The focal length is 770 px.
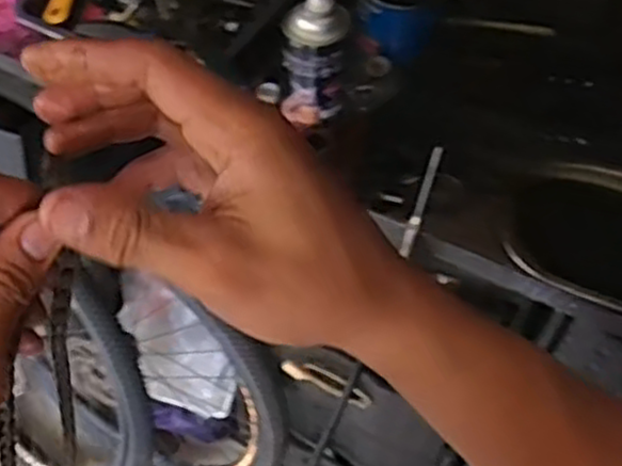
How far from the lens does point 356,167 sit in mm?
777

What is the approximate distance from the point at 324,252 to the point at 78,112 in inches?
4.48

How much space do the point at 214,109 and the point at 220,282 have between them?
60mm

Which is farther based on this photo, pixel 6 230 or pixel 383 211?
pixel 383 211

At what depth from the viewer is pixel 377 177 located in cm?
79.1

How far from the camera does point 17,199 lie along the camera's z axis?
269 mm

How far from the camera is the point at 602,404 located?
0.32 metres

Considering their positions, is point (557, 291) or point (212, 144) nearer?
point (212, 144)

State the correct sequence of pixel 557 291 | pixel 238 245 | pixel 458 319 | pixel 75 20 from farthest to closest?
pixel 75 20 → pixel 557 291 → pixel 458 319 → pixel 238 245

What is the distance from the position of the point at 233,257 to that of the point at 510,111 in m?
0.68

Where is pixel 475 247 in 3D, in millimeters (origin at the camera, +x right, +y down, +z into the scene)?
(149, 13, 760)

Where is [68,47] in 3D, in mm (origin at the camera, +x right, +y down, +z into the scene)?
(-86, -66, 266)

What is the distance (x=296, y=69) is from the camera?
2.474 ft

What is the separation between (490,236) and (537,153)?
0.423 feet

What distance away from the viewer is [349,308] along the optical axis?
0.890 feet

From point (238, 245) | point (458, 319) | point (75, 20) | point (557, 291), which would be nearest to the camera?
point (238, 245)

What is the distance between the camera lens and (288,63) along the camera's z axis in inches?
29.56

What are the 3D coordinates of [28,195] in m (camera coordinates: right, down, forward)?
(-0.104, -0.014, 0.272)

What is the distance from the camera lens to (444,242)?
30.05 inches

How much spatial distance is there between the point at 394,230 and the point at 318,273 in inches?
20.21

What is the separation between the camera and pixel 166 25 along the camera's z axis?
0.83 m

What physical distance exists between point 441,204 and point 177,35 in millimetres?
328
